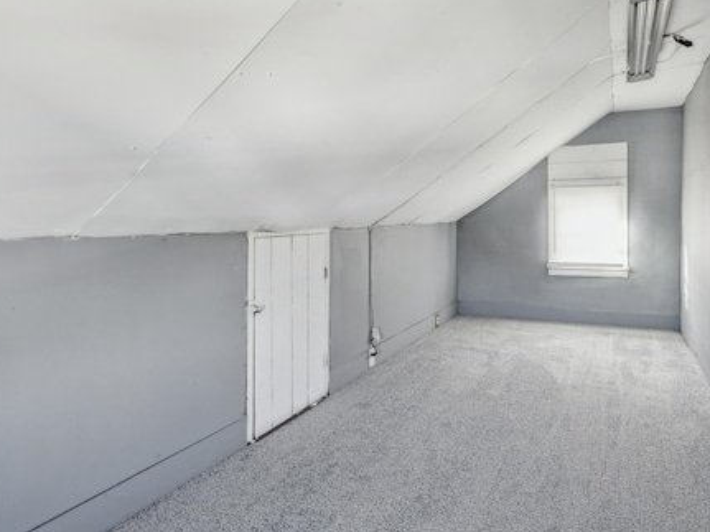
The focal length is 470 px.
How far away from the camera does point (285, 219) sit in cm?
285

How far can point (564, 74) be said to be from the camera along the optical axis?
2774mm

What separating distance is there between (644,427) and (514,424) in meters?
0.77

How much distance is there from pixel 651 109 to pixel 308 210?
425 cm

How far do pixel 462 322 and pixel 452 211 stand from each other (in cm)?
143

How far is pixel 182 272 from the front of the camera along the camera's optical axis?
7.82 feet

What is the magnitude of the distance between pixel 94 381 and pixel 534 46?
7.87 ft

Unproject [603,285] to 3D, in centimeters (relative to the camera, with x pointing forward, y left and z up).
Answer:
(516, -290, -23)

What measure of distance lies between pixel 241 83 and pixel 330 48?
0.30 metres

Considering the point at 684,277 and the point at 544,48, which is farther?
the point at 684,277

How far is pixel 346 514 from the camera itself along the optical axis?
6.87 ft

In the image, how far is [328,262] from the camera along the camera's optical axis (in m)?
3.48

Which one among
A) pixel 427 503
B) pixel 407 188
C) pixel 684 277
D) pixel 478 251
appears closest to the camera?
pixel 427 503

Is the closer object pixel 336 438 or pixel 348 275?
pixel 336 438

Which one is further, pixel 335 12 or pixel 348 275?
pixel 348 275

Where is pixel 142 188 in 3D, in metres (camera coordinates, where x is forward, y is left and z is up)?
(1.79, 0.73, 0.28)

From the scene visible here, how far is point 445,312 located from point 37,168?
474 cm

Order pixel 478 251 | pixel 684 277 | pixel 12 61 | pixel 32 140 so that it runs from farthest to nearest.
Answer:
1. pixel 478 251
2. pixel 684 277
3. pixel 32 140
4. pixel 12 61

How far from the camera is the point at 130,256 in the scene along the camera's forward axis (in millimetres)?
2158

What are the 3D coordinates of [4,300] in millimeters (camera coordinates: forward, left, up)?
(1792, 1156, -108)

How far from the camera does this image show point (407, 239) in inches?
184

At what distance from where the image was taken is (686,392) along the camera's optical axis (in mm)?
3138

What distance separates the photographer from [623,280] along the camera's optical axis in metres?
5.04
